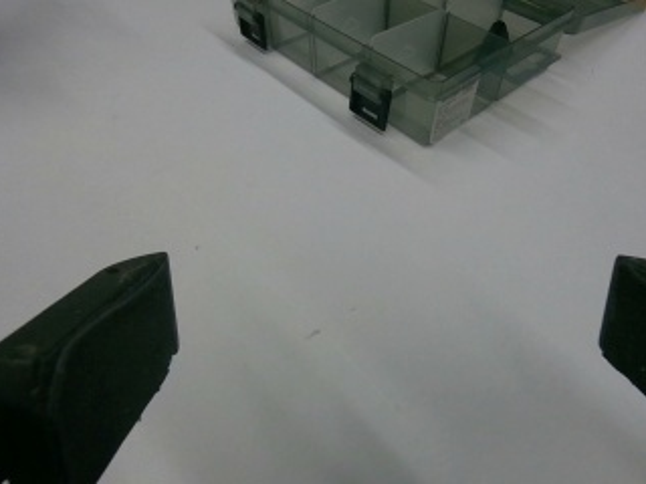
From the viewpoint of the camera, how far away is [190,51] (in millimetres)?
315

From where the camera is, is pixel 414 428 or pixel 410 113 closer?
pixel 414 428

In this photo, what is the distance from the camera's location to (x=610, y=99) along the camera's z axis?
0.263 m

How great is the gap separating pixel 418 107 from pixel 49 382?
0.672 ft

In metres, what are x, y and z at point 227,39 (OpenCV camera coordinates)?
(-0.069, -0.148, 0.323)

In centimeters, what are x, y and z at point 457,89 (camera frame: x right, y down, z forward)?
(6.7, -7.6, 21.6)

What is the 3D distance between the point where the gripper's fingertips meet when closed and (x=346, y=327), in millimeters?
68

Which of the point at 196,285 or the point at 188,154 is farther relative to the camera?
the point at 188,154

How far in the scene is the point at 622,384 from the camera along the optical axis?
15.4 centimetres

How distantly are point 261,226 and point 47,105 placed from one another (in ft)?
0.567

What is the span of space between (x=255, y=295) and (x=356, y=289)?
0.042 meters

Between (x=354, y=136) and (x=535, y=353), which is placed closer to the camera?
(x=535, y=353)

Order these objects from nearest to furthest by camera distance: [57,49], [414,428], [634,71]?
1. [414,428]
2. [634,71]
3. [57,49]

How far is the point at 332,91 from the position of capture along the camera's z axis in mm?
277

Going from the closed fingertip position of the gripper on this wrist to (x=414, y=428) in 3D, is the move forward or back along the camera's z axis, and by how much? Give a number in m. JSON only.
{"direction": "forward", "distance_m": 0.037}

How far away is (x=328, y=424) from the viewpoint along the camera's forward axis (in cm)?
15.1

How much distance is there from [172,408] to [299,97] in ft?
0.634

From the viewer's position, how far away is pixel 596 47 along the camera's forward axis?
0.993 feet

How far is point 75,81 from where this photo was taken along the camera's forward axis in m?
0.294

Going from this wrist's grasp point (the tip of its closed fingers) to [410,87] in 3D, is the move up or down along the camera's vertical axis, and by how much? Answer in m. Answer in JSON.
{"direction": "up", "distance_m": 0.085}

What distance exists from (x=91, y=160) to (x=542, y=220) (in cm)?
23.5

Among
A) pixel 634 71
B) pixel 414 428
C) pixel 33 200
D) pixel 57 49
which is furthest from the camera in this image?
pixel 57 49

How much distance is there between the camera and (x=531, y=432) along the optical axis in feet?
0.478

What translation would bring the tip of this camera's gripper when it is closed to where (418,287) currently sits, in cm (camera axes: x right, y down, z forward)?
(2.5, 1.1, 7.3)

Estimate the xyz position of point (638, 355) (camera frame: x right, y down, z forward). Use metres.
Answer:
(0.060, 0.022, 0.079)

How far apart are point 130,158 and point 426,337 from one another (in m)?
0.183

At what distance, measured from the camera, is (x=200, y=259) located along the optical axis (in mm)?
198
